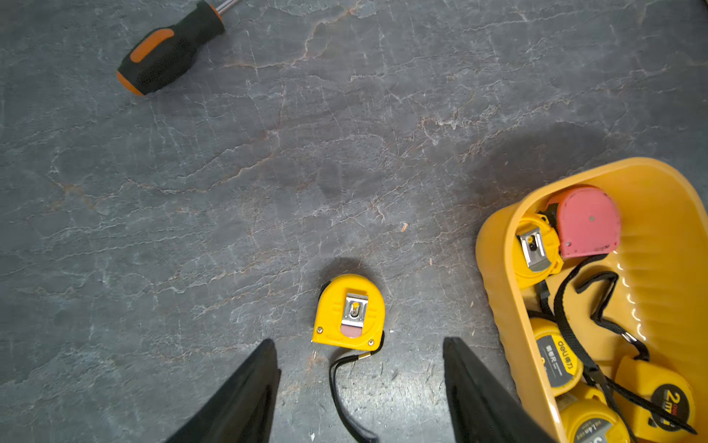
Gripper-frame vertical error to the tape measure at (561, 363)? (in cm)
Move the gripper 10.8 cm down.
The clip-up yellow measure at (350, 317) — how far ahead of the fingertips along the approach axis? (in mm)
The clip-up yellow measure at (350, 317): 83 mm.
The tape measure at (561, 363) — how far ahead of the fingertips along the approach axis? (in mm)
The tape measure at (561, 363): 69 mm.
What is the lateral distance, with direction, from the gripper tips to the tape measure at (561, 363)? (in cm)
For the tape measure at (561, 363): 17.0 cm right.
